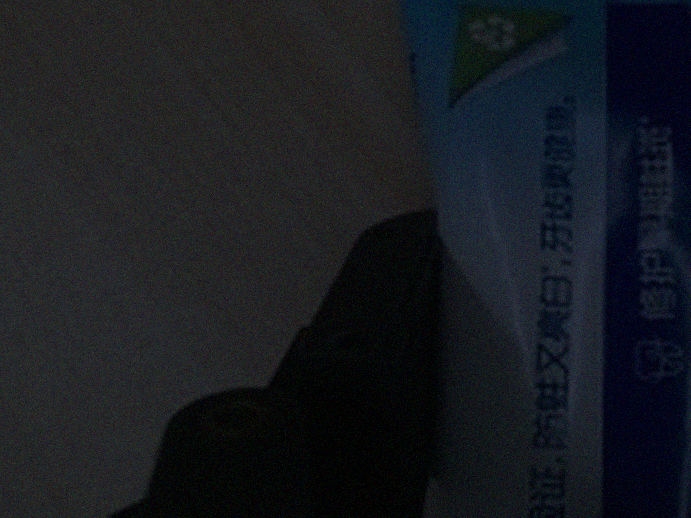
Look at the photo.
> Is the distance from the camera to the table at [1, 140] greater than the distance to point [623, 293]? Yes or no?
yes
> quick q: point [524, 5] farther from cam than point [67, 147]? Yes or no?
no
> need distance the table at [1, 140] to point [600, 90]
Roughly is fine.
about 8 centimetres
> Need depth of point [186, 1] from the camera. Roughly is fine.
about 13 centimetres
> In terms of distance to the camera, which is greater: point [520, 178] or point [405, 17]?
point [405, 17]
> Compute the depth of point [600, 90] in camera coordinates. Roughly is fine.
about 9 centimetres
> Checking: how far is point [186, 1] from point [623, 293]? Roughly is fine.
about 8 centimetres
